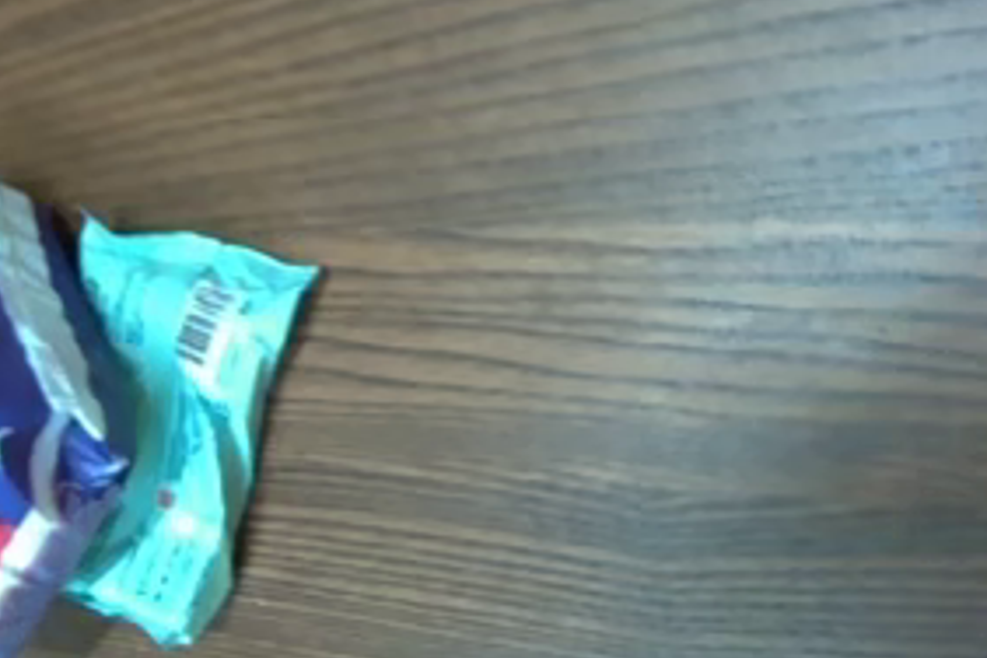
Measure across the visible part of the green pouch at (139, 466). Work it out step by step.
Actual span ~ 12.1 cm
Edges: (100, 609), (203, 238)
Span in the image = sqrt((203 - 100)**2 + (609 - 238)**2) = 385 px
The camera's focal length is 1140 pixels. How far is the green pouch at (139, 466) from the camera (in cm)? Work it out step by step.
Distance = focal length * actual span / span in the image = 1140 * 12.1 / 385 = 35.8 cm
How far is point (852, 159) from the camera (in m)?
0.292
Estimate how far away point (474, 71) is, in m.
0.333
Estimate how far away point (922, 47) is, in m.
0.285
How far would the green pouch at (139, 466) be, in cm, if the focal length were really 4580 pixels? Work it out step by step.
Distance = focal length * actual span / span in the image = 4580 * 12.1 / 385 = 143.9 cm
